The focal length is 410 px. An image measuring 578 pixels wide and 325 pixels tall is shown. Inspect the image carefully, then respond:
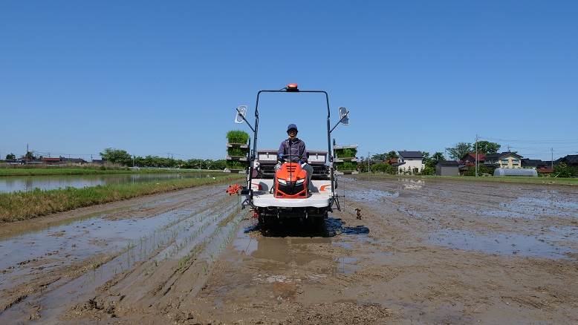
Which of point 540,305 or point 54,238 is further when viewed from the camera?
point 54,238

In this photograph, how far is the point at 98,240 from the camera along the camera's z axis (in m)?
8.31

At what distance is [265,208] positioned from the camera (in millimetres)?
8305

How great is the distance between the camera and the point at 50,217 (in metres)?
11.9

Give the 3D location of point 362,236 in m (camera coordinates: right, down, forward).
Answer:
(1.63, 1.63, 9.06)

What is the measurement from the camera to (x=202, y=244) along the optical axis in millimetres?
7980

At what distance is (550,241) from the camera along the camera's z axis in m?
8.30

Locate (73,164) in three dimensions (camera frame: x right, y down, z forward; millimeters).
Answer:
(-38335, 330, 72875)

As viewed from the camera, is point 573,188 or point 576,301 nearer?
point 576,301

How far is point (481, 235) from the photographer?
904 cm

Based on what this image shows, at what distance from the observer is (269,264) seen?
20.8 ft

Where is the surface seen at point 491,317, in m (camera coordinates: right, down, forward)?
(2.02, 1.54, 4.09)

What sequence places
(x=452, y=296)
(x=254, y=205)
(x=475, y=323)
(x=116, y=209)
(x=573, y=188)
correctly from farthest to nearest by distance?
(x=573, y=188) > (x=116, y=209) > (x=254, y=205) > (x=452, y=296) > (x=475, y=323)

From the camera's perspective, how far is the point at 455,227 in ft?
33.8

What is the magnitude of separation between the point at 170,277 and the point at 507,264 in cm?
502

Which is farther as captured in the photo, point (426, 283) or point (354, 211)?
point (354, 211)

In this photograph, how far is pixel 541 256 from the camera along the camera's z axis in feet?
22.6

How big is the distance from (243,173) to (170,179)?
106 ft

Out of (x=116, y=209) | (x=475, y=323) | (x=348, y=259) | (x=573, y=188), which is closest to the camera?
(x=475, y=323)

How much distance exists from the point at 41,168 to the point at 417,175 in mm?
62433

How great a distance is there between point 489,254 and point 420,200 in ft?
39.1

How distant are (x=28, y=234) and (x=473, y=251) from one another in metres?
9.12

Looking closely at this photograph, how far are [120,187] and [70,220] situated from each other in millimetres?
9444
